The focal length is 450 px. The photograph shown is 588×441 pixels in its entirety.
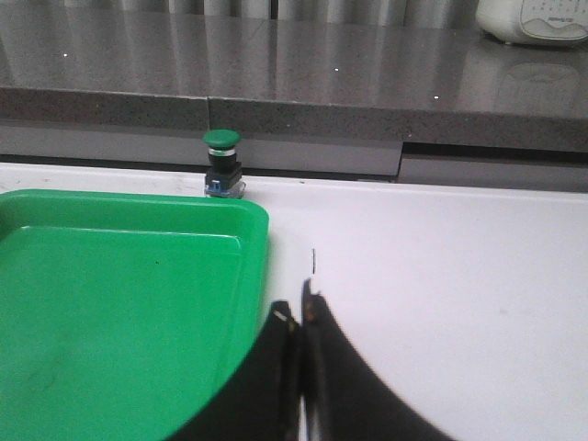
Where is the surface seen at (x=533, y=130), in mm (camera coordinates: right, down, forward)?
(265, -88, 500)

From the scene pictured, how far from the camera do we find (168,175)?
546 mm

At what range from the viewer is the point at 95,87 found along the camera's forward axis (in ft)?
1.677

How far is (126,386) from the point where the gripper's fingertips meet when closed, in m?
0.210

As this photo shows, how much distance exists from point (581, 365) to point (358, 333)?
0.153 m

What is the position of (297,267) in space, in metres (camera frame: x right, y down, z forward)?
(0.005, 0.051, 0.397)

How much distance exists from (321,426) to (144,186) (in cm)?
48.6

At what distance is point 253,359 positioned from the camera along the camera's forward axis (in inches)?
3.29

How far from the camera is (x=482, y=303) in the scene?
367 mm

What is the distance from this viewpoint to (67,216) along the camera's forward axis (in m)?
0.426

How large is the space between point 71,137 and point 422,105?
1.344 feet

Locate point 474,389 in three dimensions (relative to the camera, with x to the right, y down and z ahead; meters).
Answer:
(0.118, 0.116, 0.295)

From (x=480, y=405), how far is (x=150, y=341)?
0.718 ft

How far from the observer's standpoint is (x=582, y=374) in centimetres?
30.9

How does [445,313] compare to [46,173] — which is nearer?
[445,313]

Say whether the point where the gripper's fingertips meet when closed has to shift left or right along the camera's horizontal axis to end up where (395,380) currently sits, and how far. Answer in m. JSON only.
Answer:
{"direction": "right", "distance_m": 0.065}

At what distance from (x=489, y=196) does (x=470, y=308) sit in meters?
0.212

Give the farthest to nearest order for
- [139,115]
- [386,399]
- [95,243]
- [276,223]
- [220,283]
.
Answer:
[139,115] → [276,223] → [95,243] → [220,283] → [386,399]

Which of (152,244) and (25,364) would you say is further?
(152,244)

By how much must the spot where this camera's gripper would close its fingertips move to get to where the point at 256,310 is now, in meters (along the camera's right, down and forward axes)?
(-0.027, 0.037, 0.195)

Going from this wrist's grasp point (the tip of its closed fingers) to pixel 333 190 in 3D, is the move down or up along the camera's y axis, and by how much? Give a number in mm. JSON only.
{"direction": "up", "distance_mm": 54}

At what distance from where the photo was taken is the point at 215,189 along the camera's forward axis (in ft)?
1.545

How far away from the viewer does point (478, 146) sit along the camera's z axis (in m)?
0.522

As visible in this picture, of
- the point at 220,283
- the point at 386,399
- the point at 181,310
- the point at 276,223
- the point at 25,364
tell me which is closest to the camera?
the point at 386,399

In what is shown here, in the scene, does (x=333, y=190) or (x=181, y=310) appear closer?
(x=181, y=310)

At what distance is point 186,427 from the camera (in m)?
0.064

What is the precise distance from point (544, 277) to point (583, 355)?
0.294ft
